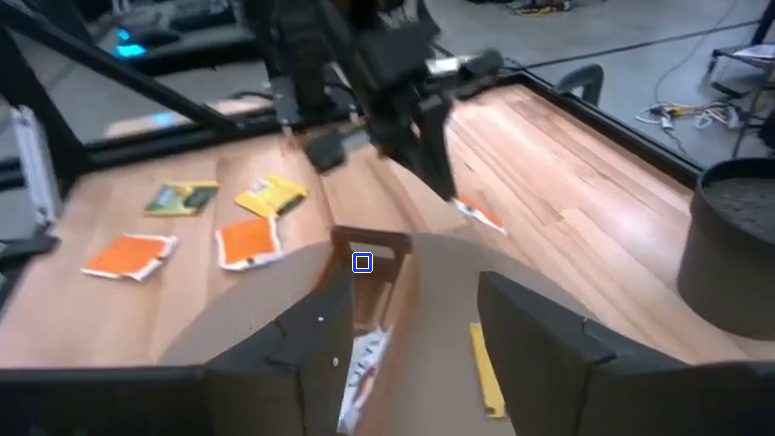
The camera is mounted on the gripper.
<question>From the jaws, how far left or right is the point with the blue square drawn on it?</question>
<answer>30 mm left</answer>
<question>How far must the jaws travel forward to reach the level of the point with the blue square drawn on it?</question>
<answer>214 mm</answer>
